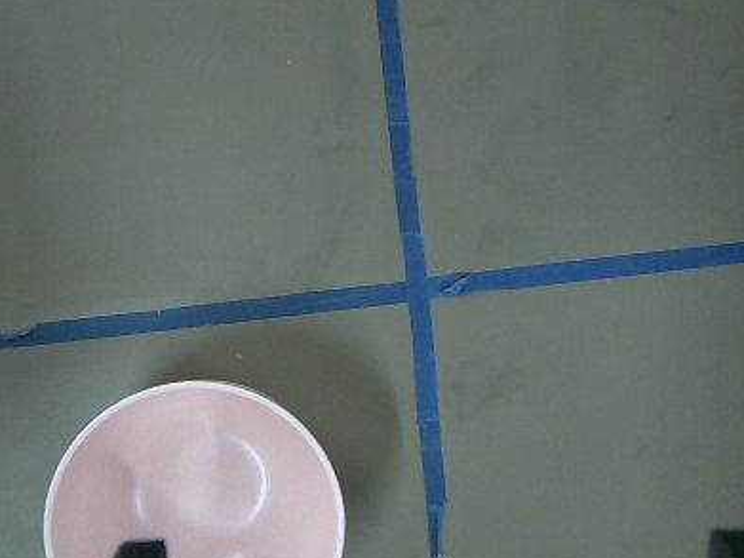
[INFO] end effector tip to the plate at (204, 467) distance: 26.4 cm
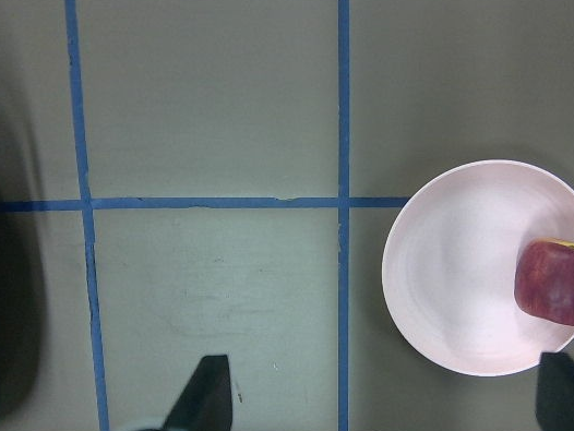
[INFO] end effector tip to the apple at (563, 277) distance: 29.5 cm
